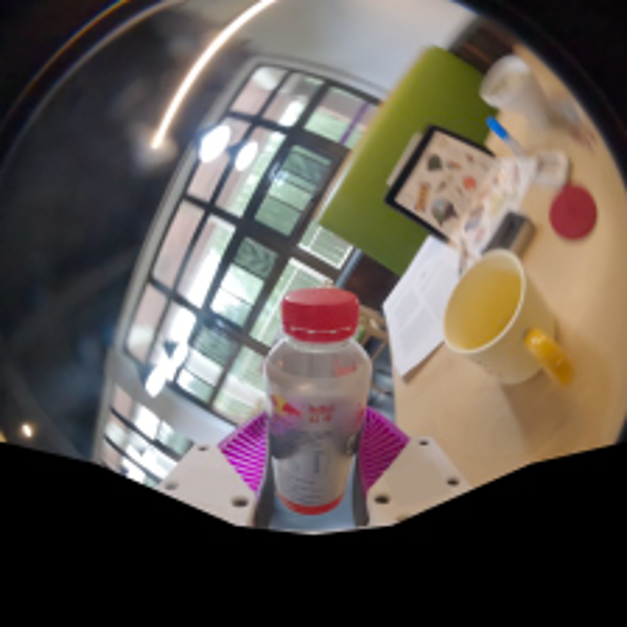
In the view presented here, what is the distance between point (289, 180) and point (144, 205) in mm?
1862

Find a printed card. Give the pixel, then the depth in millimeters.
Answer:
[463, 188], 380 millimeters

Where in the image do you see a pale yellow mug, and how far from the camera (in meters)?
[496,312], 0.194 meters

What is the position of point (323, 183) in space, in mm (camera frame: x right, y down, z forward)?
(93, -1456, 2498)

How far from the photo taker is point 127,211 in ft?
6.529

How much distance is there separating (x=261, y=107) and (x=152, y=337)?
354.5 cm

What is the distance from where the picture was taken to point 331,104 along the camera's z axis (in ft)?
6.661

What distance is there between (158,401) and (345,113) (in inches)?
180.22

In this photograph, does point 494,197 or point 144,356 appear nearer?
point 494,197

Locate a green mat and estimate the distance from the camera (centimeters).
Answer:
(396, 113), 71.9 centimeters

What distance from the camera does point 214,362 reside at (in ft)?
10.763

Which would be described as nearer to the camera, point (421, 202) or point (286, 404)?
point (286, 404)

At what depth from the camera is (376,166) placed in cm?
87.7

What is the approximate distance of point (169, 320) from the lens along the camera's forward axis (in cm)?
307.2

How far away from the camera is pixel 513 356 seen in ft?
0.433

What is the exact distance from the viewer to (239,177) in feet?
8.236

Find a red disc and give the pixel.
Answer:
(575, 214)

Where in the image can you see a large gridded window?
[239, 239]

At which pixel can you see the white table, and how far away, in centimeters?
[463, 379], 22.9 centimeters

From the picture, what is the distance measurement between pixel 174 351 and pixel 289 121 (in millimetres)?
2921

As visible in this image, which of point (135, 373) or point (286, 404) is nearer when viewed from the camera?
point (286, 404)

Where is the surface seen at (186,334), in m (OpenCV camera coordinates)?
(-1.841, 0.319, 3.144)

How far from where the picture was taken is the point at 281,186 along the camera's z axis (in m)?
2.546
